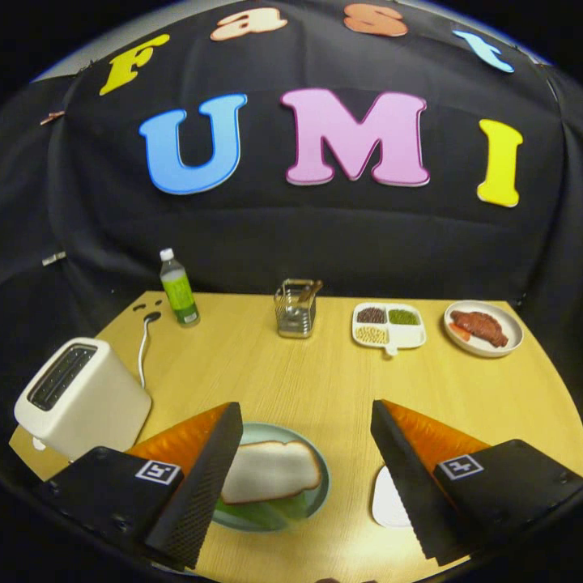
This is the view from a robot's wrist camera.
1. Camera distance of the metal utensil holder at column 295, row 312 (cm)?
around 56.4 centimetres
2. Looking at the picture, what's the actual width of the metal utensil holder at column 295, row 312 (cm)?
around 8.7 centimetres
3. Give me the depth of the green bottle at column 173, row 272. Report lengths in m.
around 0.572 metres
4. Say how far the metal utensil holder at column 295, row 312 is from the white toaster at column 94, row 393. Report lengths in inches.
around 16.8 inches
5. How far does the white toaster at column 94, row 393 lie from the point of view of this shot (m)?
around 0.253 metres
